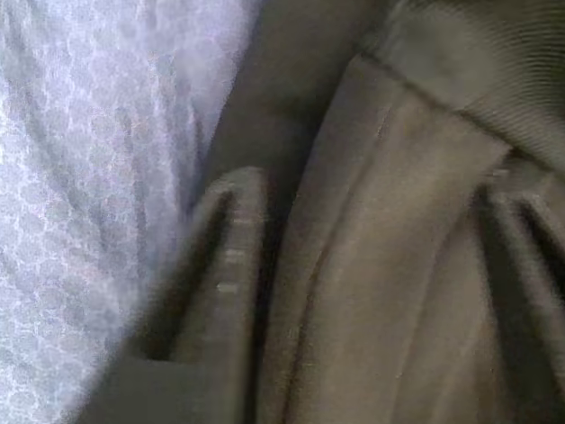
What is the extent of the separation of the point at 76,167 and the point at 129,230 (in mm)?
25

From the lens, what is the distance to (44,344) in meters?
0.182

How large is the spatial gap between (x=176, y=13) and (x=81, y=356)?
110 millimetres

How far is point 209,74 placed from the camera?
0.180 metres

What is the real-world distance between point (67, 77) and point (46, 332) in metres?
0.077

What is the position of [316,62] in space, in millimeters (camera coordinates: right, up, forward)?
(9, 41, 158)

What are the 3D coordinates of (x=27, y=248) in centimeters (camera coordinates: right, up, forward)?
(-7.4, -1.1, 17.6)

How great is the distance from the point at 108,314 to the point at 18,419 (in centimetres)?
4.0

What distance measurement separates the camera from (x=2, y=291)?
0.572 feet

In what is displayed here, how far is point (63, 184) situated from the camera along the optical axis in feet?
0.576

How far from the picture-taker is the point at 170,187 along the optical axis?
184mm

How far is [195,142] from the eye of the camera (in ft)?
0.602

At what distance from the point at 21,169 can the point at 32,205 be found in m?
0.011

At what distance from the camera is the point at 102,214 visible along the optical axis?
0.595 ft

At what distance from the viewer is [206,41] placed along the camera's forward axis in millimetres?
178

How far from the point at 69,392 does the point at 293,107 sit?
112 mm

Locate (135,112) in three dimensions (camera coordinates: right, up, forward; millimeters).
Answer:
(-44, 30, 177)

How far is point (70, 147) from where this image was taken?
17.3 centimetres
